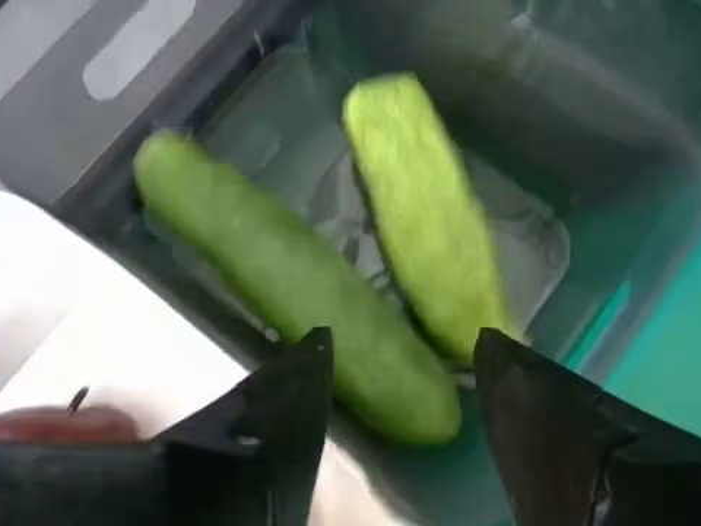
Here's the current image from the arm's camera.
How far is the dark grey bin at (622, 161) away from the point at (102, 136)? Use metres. approx 0.193 metres
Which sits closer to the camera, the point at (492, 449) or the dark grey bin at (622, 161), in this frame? The point at (492, 449) is the nearer one.
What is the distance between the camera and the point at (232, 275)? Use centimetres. Roughly 18.5 centimetres from the viewpoint.
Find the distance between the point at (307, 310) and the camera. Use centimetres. Close to 17.3 centimetres.
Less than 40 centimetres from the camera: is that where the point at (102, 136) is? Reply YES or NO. YES
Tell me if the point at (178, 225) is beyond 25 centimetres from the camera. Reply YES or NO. NO
